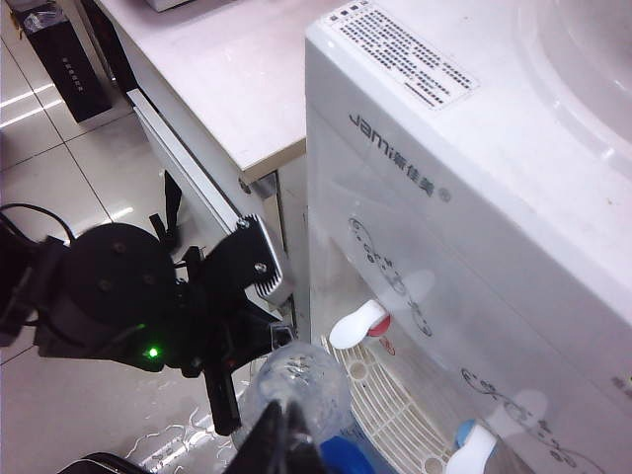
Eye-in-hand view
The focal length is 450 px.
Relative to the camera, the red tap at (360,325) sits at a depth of 31.2 centimeters.
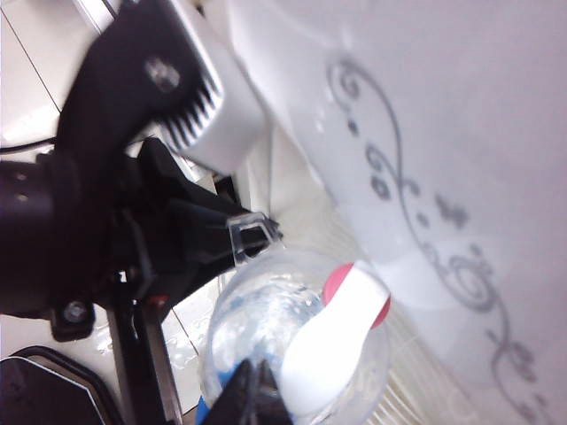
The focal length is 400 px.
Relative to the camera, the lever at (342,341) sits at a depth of 12.3 centimeters.
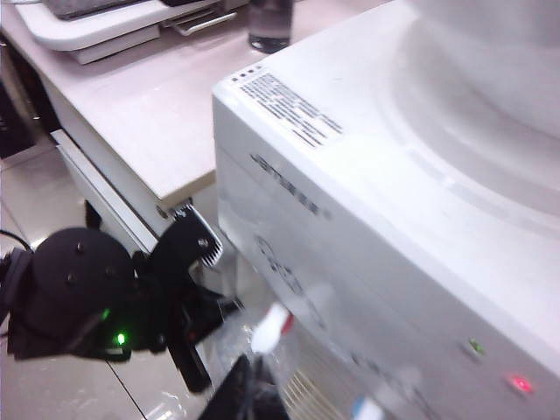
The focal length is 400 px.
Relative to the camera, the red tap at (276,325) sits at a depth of 32.8 centimeters.
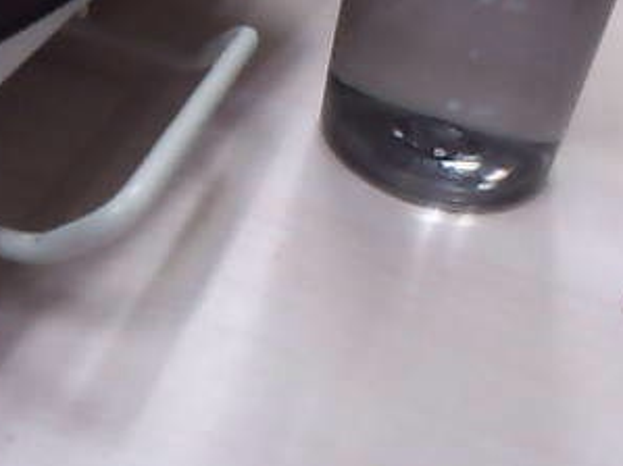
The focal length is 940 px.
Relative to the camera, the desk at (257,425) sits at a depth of 19.1 centimeters.
